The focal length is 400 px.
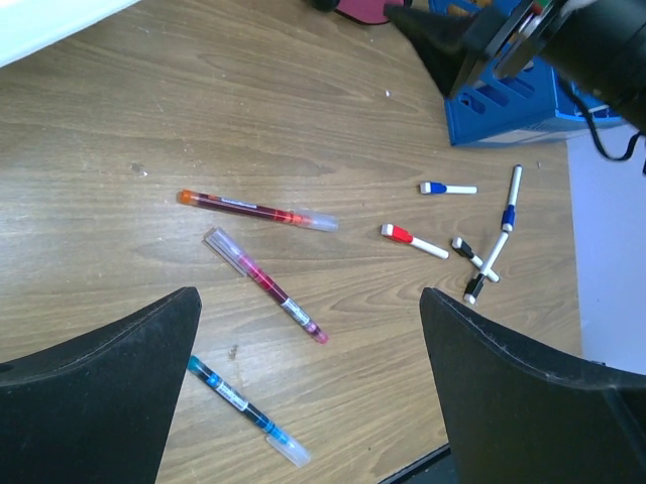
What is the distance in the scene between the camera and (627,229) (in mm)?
692

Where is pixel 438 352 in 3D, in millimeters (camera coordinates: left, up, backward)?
(-36, -34, -127)

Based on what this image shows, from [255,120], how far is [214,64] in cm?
5.3

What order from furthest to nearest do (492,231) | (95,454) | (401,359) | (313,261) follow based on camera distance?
1. (492,231)
2. (401,359)
3. (313,261)
4. (95,454)

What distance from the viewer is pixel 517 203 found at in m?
0.598

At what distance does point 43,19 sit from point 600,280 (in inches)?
33.87

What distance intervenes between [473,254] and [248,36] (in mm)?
359

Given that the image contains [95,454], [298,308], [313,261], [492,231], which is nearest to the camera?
[95,454]

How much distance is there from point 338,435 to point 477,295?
25.1 centimetres

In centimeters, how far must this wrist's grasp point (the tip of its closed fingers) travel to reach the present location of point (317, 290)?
21.5

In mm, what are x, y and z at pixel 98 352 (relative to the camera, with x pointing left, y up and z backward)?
(50, -23, -86)

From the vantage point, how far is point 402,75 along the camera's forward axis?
17.75 inches

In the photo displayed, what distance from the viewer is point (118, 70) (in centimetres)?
26.9

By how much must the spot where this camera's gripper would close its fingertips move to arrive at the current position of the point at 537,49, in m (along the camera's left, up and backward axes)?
(-0.117, 0.121, -0.055)

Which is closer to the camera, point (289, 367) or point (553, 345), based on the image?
point (289, 367)

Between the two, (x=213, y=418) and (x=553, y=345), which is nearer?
(x=213, y=418)

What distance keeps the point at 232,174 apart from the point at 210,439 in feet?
0.670

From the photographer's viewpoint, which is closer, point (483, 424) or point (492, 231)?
point (483, 424)

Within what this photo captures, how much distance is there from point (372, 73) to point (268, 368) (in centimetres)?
31.8

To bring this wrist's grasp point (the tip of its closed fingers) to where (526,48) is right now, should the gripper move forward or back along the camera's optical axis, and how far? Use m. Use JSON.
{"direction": "forward", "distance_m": 0.061}

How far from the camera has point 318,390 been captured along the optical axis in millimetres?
357

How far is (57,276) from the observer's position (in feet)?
0.794

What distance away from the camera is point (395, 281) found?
0.426m

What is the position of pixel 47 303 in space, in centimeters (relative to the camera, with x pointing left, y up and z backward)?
(16.9, -3.4, -23.8)

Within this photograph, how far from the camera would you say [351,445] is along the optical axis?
37.9cm

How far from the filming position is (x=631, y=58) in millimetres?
199

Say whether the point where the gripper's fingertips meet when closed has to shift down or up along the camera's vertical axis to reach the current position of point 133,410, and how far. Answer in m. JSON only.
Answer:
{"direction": "down", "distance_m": 0.023}
